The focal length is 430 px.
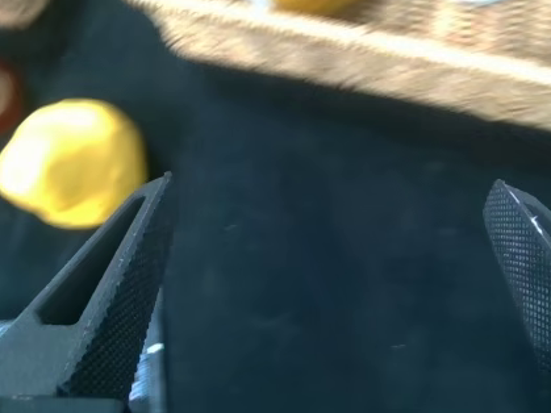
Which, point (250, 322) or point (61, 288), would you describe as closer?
point (61, 288)

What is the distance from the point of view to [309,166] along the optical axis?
0.255 metres

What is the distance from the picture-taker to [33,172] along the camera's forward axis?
20.4 centimetres

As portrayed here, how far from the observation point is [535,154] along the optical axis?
22.9 centimetres

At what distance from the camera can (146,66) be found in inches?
11.05

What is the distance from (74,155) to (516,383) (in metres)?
0.262

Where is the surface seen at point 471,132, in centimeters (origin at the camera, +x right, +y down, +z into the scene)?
(11.2, -4.2, 23.7)

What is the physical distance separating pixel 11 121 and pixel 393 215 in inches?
10.00

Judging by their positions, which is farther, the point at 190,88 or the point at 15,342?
the point at 190,88

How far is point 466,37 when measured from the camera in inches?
9.61

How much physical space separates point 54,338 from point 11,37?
298mm

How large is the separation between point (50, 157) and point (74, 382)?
164mm

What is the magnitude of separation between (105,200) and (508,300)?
22.9cm

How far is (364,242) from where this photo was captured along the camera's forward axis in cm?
24.6

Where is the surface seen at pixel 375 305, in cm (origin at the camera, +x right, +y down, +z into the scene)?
(5.8, 5.7, 24.2)

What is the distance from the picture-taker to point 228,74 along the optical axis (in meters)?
0.269

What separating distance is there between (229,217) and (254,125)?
5.8cm

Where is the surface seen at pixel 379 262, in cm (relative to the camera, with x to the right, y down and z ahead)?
(6.0, 3.2, 24.3)

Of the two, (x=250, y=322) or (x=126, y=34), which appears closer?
(x=250, y=322)

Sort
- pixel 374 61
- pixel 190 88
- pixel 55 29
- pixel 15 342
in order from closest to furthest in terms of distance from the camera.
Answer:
pixel 15 342 → pixel 374 61 → pixel 190 88 → pixel 55 29

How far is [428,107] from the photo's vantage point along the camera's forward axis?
24.3cm

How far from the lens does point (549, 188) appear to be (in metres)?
0.228

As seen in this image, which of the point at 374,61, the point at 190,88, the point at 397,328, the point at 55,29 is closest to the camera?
the point at 374,61
